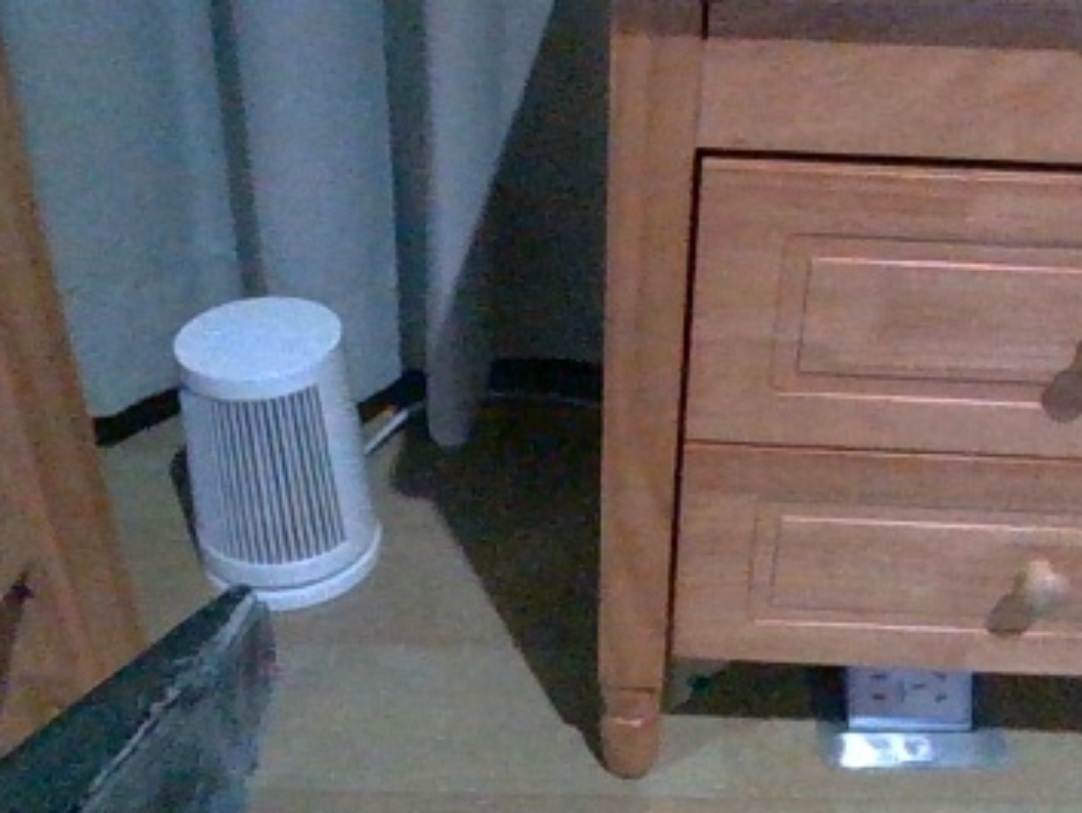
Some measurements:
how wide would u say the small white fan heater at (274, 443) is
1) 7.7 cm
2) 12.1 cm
2
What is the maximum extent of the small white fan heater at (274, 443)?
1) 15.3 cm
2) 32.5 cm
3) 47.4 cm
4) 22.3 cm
4
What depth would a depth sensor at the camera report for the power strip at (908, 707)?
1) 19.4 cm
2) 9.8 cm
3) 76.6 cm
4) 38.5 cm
3
